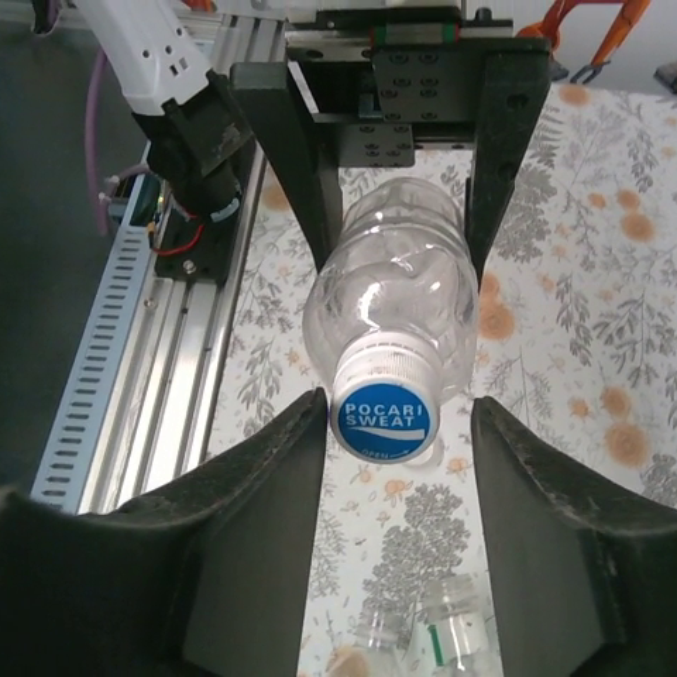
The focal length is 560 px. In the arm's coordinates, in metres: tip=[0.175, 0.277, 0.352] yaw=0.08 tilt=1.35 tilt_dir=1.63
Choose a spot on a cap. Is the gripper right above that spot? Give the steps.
Cap: at (384, 418)
Going straight down, the gripper lands at: (398, 407)
Offset right in the picture: about -0.003 m
Offset up in the picture: about -0.006 m
Picture right, in the arm's axes = (cos(yaw), sin(yaw)) = (cos(0.08), sin(0.08)) = (0.997, 0.080)
Picture up, in the arm's axes = (-sin(yaw), cos(yaw)) = (-0.080, 0.997)
Move = offset right * picture right + offset up * picture up = -0.003 * (0.997, 0.080) + (-0.006) * (-0.080, 0.997) = (-0.003, -0.006) m
New position = tip + move = (0.175, 0.277) + (-0.003, -0.006) = (0.172, 0.271) m
Length of the move = sqrt((-0.003)^2 + (-0.006)^2) = 0.007 m
Lined up (within 0.02 m)? 0.007 < 0.02, so yes
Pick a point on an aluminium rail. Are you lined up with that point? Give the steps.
Aluminium rail: at (150, 367)
Going straight down, the gripper lands at: (398, 407)
Offset right in the picture: about -0.197 m
Offset up in the picture: about 0.155 m
Picture right, in the arm's axes = (cos(yaw), sin(yaw)) = (cos(0.08), sin(0.08)) = (0.997, 0.080)
Picture up, in the arm's axes = (-sin(yaw), cos(yaw)) = (-0.080, 0.997)
Move = offset right * picture right + offset up * picture up = -0.197 * (0.997, 0.080) + 0.155 * (-0.080, 0.997) = (-0.209, 0.139) m
New position = tip + move = (0.175, 0.277) + (-0.209, 0.139) = (-0.034, 0.416) m
Length of the move = sqrt((-0.209)^2 + 0.139^2) = 0.251 m
Lined up (within 0.02 m)? 0.251 >= 0.02, so no
